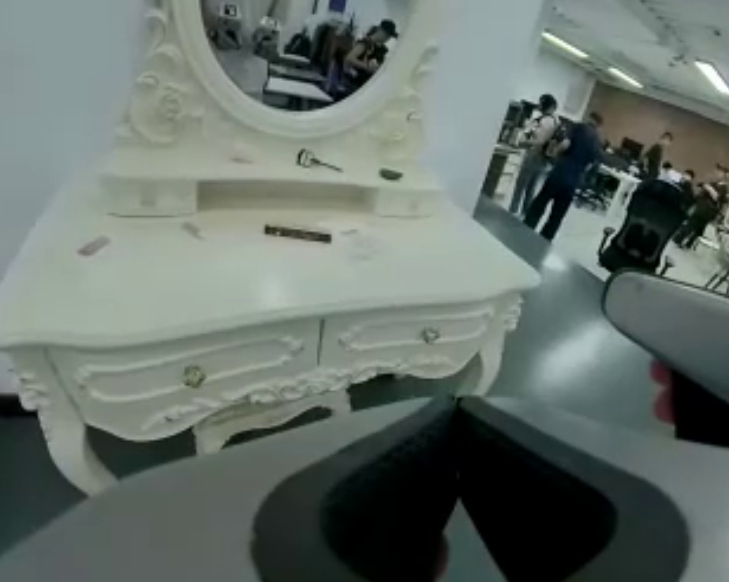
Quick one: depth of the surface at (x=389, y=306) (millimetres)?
613 millimetres.
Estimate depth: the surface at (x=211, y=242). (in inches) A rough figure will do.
25 inches.
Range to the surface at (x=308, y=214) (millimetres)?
788 millimetres.
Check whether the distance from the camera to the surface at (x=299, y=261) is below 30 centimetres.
No.
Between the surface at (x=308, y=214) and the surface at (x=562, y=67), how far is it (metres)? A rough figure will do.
4.98 metres.
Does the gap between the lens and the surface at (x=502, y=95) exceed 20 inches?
Yes.
